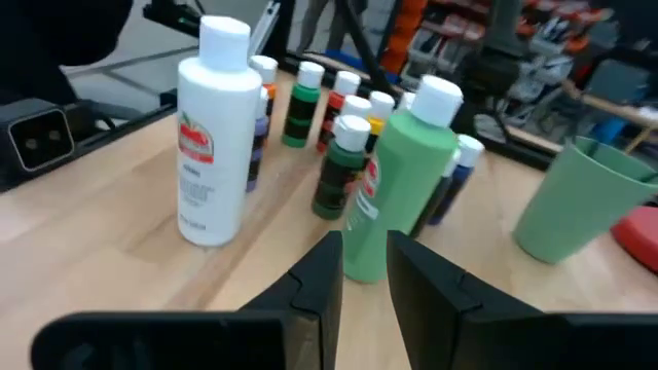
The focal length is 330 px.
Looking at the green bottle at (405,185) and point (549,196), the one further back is point (549,196).
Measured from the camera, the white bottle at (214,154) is 8.1in away.
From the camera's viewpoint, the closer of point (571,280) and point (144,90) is point (571,280).
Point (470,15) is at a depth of 74.1in.
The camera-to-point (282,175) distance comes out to 14.3in.
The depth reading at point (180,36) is 115.5in.
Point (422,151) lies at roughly 7.9in from the camera.
